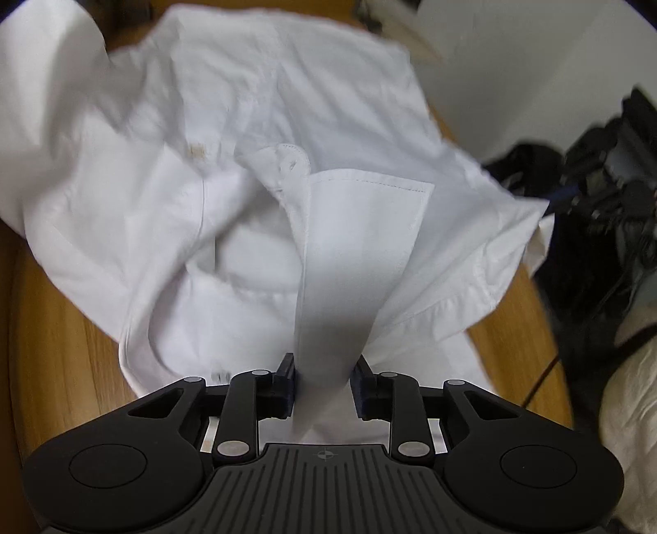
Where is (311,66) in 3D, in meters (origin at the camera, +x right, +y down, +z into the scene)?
(-0.025, -0.334, 0.396)

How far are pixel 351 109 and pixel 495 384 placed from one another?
0.37 metres

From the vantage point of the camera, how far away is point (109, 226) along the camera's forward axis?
20.3cm

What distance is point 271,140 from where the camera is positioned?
0.31 metres

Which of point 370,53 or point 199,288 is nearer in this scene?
point 199,288

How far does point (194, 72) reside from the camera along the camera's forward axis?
1.117ft

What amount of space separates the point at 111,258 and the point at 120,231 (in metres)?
0.02

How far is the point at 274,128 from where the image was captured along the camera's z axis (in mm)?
320

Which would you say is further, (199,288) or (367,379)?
(199,288)

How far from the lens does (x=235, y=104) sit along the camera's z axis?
0.33m

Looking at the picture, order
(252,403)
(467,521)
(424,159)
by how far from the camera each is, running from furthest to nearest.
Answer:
1. (424,159)
2. (252,403)
3. (467,521)

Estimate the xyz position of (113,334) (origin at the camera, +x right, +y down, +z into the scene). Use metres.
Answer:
(-0.163, 0.043, 0.189)

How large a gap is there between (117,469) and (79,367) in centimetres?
20.4

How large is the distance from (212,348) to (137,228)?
0.11m

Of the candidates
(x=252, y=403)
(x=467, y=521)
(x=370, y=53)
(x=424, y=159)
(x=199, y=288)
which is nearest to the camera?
(x=467, y=521)

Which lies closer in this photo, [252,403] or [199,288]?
[252,403]

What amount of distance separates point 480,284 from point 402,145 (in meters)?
0.22

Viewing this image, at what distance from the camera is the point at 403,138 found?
13.98 inches

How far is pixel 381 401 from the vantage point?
9.6 centimetres

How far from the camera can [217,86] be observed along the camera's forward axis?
1.104 ft

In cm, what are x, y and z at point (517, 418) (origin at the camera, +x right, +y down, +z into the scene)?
(4.9, 3.6, 6.2)

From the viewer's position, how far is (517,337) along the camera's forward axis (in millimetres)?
275

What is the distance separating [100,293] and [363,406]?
0.21 m
